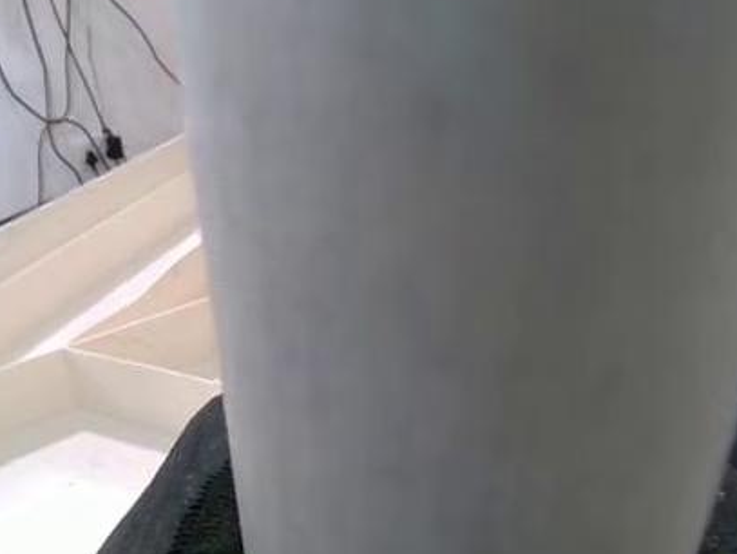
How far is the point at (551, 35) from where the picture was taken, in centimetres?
4.0
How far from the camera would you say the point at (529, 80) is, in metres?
0.041
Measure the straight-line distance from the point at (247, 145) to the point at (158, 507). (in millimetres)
36
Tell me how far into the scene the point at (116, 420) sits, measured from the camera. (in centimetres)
25.4
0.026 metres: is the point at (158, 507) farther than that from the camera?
Yes.
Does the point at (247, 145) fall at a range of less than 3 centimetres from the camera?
No.
